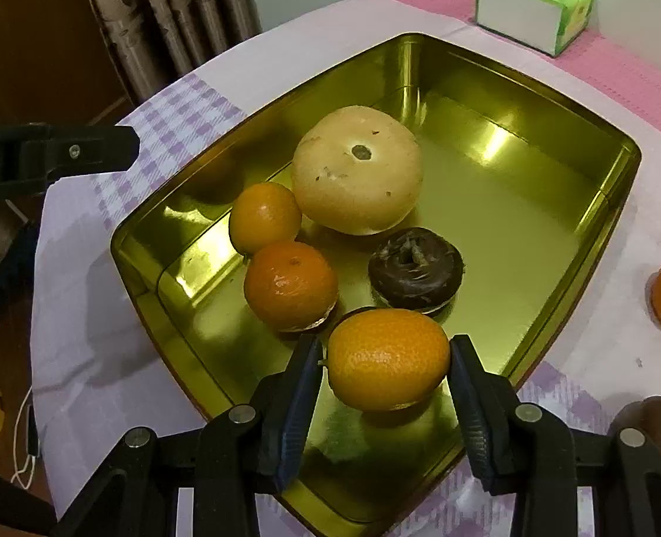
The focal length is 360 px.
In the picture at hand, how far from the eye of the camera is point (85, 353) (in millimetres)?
189

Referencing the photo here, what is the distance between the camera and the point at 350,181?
153 mm

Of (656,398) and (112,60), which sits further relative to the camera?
(112,60)

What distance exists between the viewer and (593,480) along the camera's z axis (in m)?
0.06

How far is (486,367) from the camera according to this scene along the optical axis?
0.487 feet

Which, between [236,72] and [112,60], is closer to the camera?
[236,72]

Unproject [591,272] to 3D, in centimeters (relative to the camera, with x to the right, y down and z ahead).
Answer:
(9.7, 0.2, 11.1)

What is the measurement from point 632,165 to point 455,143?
0.11 m

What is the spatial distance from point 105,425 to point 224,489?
0.533 ft

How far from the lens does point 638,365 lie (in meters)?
0.13

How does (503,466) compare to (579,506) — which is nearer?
(503,466)

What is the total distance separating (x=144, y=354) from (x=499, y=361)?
18.5 cm

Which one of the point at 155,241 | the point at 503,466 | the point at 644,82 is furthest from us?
the point at 644,82

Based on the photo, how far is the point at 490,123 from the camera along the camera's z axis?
0.708 feet

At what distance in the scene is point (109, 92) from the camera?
91.8cm

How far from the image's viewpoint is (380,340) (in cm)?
10.3

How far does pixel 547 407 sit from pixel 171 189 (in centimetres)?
21.0

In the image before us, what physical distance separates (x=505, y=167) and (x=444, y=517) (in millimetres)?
195

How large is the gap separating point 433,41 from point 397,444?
0.24 metres

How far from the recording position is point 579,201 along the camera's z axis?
0.18m

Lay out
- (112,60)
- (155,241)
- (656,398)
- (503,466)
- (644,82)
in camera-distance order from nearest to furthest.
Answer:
(503,466), (656,398), (155,241), (644,82), (112,60)

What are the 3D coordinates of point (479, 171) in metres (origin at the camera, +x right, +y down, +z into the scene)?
(0.088, -0.059, 0.199)

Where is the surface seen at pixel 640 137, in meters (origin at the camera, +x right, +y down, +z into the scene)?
(0.243, -0.104, 0.195)
